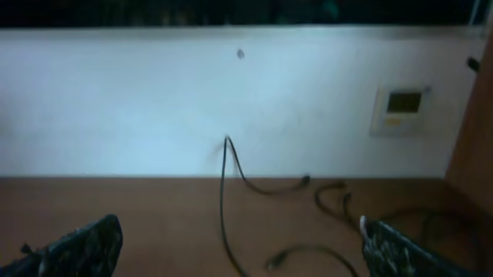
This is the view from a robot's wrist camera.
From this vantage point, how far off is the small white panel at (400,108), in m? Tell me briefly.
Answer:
The z-distance from the camera to the small white panel at (400,108) is 0.626 metres.
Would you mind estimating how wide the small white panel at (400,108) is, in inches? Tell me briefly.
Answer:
The true width of the small white panel at (400,108) is 5.1 inches.
